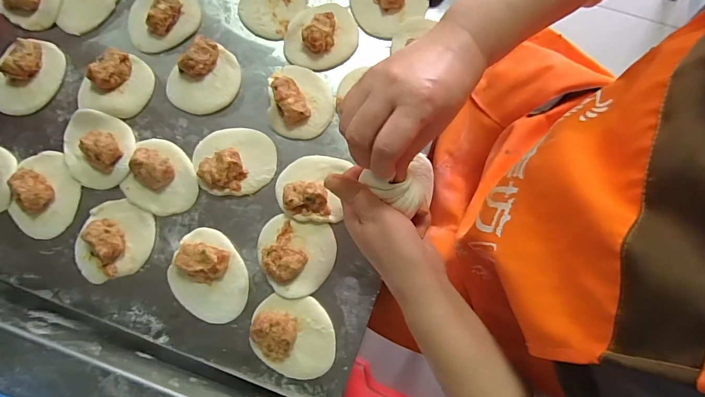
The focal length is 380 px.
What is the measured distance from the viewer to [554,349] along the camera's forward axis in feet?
0.787

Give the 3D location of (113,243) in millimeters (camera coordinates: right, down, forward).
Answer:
(-259, 49, 411)

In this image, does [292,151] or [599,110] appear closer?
[599,110]

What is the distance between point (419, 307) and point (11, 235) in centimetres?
47.1

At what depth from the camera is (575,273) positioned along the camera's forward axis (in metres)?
0.241

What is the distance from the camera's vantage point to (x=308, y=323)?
1.356 feet

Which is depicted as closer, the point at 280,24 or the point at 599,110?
the point at 599,110

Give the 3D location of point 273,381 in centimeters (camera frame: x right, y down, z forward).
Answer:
(-8.5, 19.9, 41.2)

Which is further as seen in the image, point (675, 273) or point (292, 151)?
point (292, 151)

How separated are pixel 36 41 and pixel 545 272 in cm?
61.6

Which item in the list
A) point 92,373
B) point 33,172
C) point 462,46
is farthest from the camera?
point 33,172

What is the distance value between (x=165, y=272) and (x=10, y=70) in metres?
0.303

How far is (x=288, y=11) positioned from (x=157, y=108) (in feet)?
0.674

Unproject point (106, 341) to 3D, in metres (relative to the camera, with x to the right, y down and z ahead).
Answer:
(-0.274, 0.160, 0.423)

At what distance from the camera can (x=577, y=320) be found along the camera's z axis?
0.232 m

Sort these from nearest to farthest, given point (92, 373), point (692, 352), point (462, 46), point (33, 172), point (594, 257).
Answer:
1. point (692, 352)
2. point (594, 257)
3. point (462, 46)
4. point (92, 373)
5. point (33, 172)

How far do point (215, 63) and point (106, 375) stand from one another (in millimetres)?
360

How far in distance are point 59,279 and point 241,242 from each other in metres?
0.208

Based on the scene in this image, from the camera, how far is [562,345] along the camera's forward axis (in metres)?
0.236

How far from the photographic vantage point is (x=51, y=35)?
481mm

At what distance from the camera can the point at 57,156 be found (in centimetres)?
44.7

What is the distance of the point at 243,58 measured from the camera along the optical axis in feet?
1.572

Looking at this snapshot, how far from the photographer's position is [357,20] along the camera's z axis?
1.608 ft
